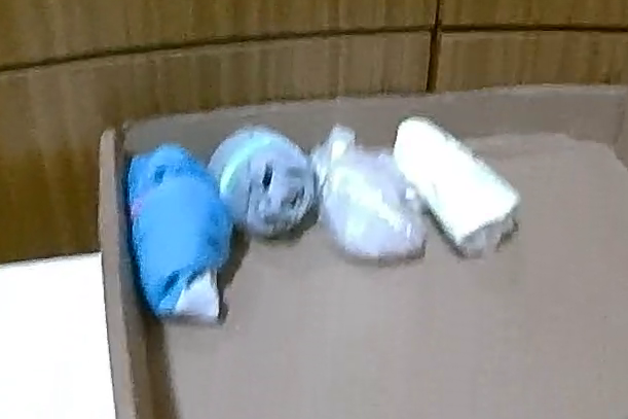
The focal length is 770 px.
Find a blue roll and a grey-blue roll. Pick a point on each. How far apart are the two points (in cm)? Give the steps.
Blue roll: at (176, 227), depth: about 33.4 cm
Grey-blue roll: at (268, 182), depth: about 36.0 cm
Gap across the image: about 4.6 cm
Depth gap = 36.0 - 33.4 = 2.6 cm
Total distance = sqrt(gap across the image^2 + depth gap^2) = sqrt(4.6^2 + 2.6^2) = 5.3 cm
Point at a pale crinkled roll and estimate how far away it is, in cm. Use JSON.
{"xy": [456, 185], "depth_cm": 35.8}
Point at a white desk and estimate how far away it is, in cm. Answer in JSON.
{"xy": [34, 360], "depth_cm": 31.8}
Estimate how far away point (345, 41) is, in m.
0.390
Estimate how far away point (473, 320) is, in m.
0.319
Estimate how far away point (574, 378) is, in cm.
29.2
